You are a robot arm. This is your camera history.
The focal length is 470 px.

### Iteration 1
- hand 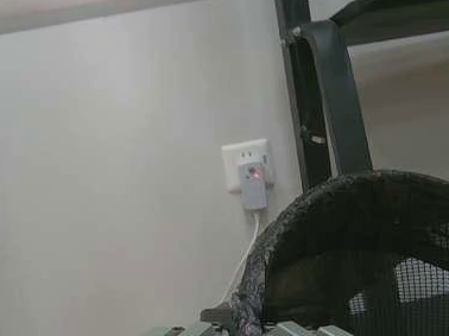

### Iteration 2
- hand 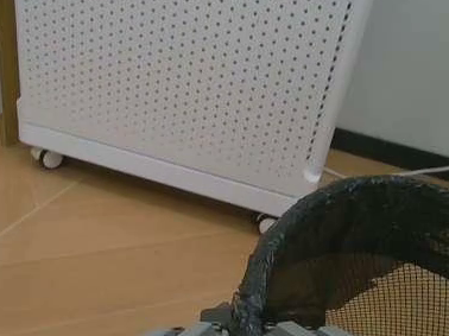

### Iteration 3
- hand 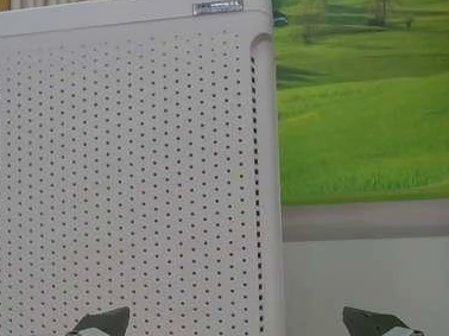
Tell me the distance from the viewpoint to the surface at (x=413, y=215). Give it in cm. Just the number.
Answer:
105.8
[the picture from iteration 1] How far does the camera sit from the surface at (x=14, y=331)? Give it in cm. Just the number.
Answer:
83.2
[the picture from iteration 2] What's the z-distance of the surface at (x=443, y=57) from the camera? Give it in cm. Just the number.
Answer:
107.2
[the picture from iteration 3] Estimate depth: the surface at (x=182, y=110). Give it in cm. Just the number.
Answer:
64.3
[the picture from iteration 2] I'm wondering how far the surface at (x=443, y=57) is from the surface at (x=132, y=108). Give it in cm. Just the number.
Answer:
72.1
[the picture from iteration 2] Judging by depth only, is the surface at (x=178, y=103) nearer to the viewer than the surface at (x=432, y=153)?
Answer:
Yes.
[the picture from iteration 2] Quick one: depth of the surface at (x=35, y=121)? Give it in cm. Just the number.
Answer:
83.0
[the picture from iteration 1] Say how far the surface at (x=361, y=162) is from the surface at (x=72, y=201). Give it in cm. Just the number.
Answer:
50.8
